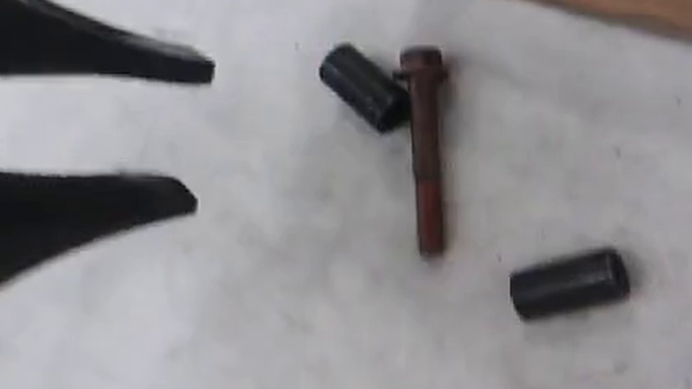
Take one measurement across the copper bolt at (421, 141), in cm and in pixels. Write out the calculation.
Real span ~ 7.1 cm
Opposite edges: (421, 48), (421, 255)
Span in pixels = 255 - 48 = 207 px
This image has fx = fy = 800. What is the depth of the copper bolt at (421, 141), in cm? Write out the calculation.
Distance from the camera = focal length * real span / span in pixels = 800 * 7.1 / 207 = 27.4 cm
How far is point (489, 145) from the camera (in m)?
0.280
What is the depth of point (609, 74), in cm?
26.2
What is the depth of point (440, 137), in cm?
28.8
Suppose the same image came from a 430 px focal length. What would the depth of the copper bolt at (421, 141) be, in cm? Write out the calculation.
Distance from the camera = focal length * real span / span in pixels = 430 * 7.1 / 207 = 14.7 cm
